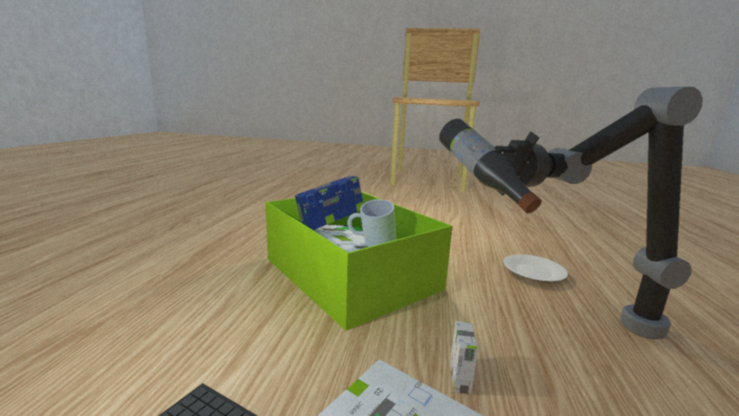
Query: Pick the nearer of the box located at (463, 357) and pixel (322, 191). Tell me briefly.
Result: Should be the box located at (463, 357).
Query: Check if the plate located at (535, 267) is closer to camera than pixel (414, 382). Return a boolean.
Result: false
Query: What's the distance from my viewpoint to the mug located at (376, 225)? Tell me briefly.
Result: 86.5 cm.
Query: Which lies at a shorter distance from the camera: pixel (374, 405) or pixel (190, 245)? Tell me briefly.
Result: The nearer one is pixel (374, 405).
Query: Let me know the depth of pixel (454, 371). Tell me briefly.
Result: I'd say 60.3 cm.
